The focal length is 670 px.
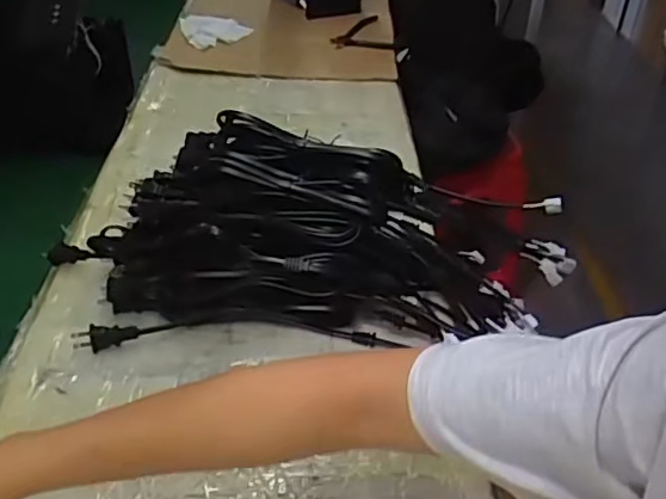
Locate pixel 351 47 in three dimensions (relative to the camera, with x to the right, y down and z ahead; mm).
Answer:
(34, -371, 1228)

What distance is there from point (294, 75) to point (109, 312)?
2.031 ft

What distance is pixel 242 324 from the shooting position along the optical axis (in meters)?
0.66

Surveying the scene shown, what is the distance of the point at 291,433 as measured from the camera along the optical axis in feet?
1.41

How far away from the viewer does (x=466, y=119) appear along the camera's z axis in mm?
1484

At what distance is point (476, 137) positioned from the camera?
1505 mm

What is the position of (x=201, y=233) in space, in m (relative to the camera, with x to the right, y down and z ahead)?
(-0.117, -0.014, 0.594)

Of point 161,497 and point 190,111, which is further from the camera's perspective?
point 190,111

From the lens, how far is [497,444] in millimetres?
375

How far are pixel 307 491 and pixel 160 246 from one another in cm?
26.9

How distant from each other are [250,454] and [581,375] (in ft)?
0.69

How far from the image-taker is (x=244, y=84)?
1.11 meters

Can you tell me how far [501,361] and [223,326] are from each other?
343 mm

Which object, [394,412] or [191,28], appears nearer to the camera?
[394,412]

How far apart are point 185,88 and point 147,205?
48.7 cm

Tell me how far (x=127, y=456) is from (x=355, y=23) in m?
1.06

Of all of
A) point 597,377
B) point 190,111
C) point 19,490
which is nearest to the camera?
point 597,377

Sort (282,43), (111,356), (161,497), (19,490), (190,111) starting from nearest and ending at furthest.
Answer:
(19,490) → (161,497) → (111,356) → (190,111) → (282,43)

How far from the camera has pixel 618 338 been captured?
346 mm

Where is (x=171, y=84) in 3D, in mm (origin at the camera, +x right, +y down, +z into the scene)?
(-260, -266, 1079)

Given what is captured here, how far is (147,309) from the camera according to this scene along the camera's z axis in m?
0.66

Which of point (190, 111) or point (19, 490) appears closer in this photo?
point (19, 490)

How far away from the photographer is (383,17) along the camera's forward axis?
1.35 meters
